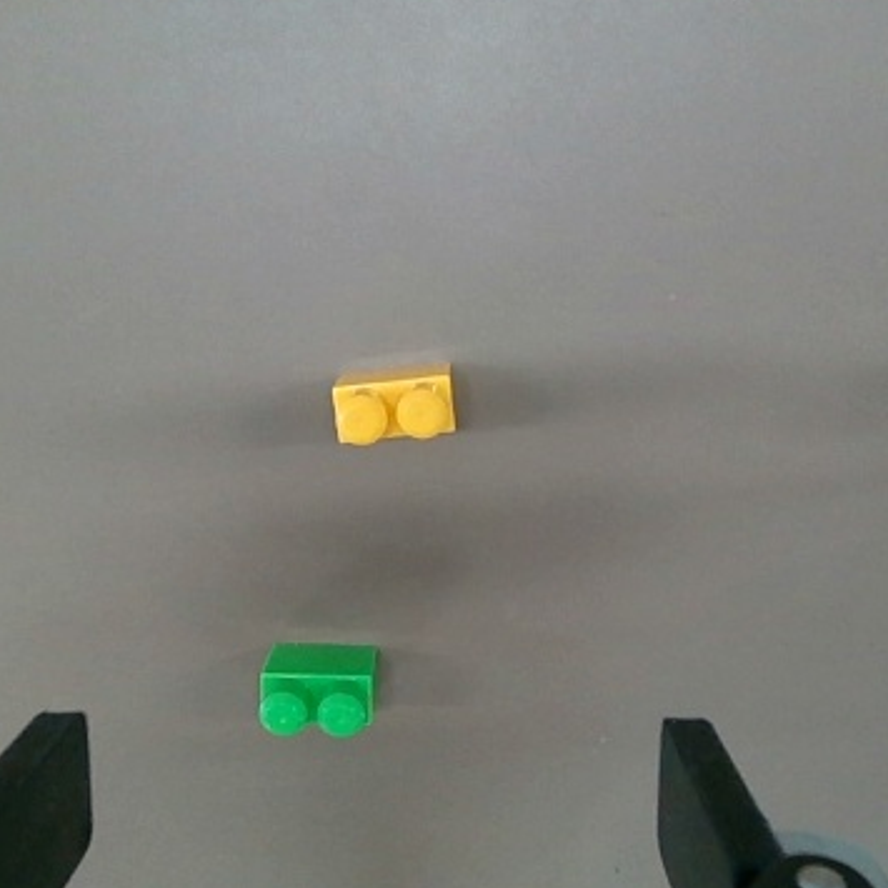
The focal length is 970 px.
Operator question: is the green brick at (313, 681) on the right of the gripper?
No.
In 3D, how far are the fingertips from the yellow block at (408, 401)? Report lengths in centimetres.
~34.7 cm.
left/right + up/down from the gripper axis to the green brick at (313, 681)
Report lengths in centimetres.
Left by 6.2 cm; down by 14.4 cm.
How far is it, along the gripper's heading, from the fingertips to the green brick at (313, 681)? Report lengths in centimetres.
~37.0 cm.
